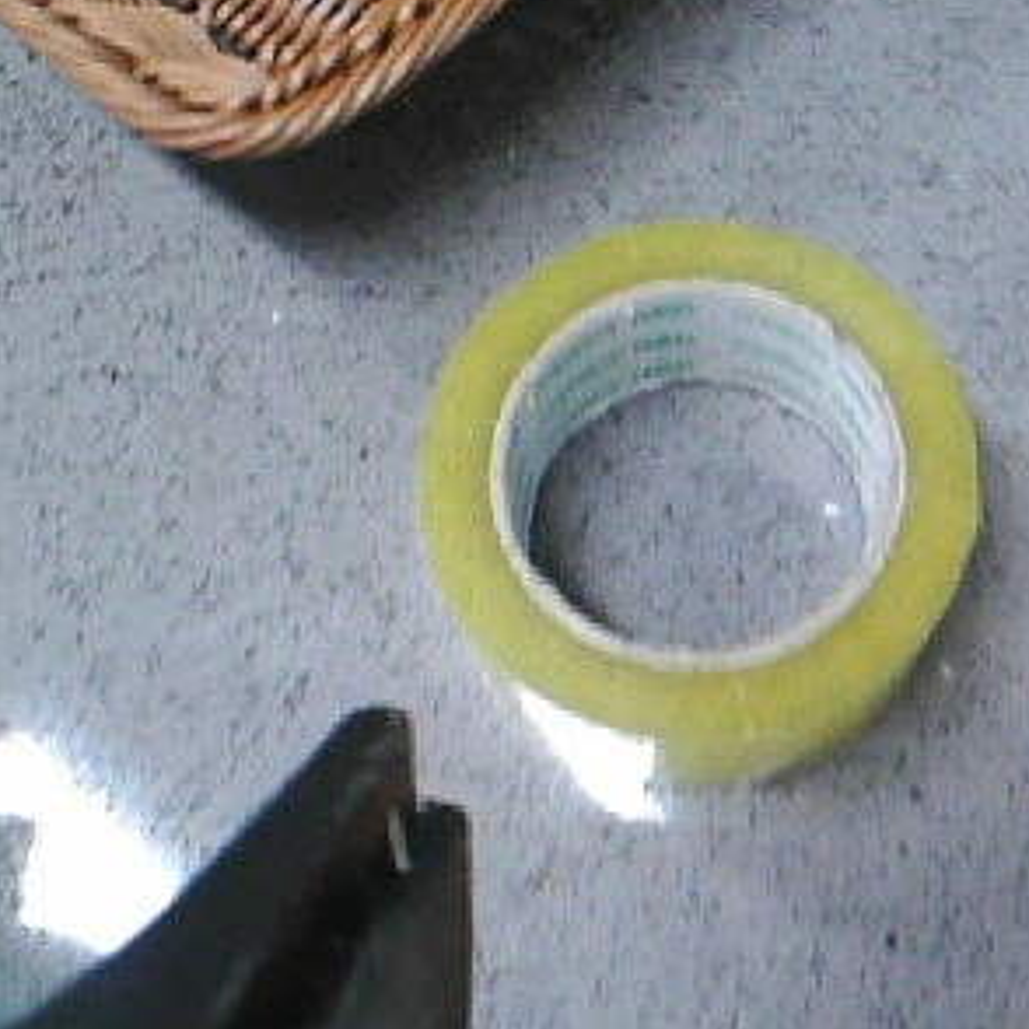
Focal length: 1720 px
- Find the true width of the tape.
[a] 214 mm [b] 109 mm
- [b] 109 mm
- What's the z-distance of the tape from the camera?
[a] 545 mm [b] 829 mm [c] 1260 mm [d] 359 mm
- [d] 359 mm
